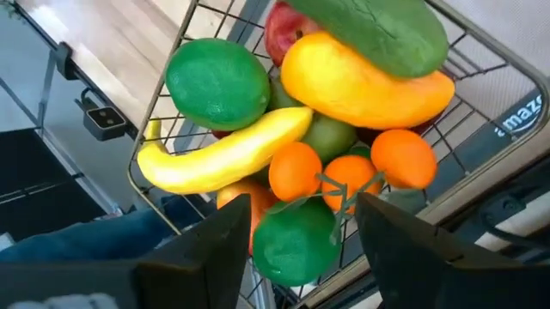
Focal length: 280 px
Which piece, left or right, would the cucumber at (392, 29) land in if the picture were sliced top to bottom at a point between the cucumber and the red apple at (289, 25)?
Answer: right
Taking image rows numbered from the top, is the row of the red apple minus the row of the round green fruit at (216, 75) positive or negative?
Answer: negative
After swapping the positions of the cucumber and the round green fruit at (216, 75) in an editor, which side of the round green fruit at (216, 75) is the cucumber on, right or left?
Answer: left
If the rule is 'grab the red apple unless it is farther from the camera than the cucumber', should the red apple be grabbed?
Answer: no
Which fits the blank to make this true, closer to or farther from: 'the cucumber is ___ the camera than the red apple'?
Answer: closer to
